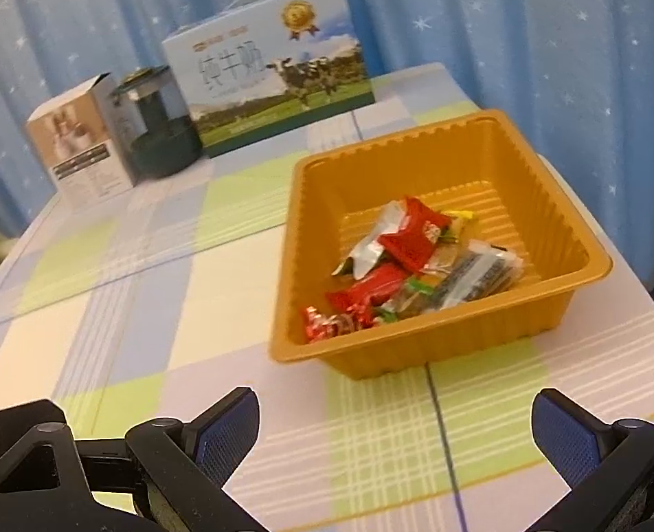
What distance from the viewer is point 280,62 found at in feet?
2.338

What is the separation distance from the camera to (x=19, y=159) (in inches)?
51.31

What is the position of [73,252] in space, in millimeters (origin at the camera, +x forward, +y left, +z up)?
(691, 372, 20)

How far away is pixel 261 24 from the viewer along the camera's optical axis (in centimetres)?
67.9

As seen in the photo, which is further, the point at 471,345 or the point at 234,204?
the point at 234,204

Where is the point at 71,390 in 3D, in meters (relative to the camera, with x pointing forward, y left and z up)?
(0.456, 0.256, -0.119)

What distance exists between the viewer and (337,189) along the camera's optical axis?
516 millimetres

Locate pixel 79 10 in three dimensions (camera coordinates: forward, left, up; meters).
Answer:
(0.960, 0.572, 0.563)

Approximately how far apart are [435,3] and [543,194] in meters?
0.619

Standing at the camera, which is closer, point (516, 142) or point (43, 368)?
point (516, 142)

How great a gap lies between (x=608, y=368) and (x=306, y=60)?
0.598 meters

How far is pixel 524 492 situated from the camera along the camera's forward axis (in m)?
0.253

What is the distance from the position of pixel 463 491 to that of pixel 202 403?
216 mm

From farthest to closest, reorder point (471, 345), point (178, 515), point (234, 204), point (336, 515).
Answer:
point (234, 204), point (471, 345), point (336, 515), point (178, 515)

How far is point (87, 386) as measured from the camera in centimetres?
45.2

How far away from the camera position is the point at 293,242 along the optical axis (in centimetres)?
40.6

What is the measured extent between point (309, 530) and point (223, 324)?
223 mm

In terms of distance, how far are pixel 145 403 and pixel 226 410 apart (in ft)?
1.108

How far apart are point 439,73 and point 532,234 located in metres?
0.497

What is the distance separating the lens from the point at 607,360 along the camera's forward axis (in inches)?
11.64

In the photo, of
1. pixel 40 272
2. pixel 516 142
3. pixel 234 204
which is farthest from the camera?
pixel 40 272

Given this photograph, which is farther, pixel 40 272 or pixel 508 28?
pixel 508 28

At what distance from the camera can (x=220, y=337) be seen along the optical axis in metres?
0.447
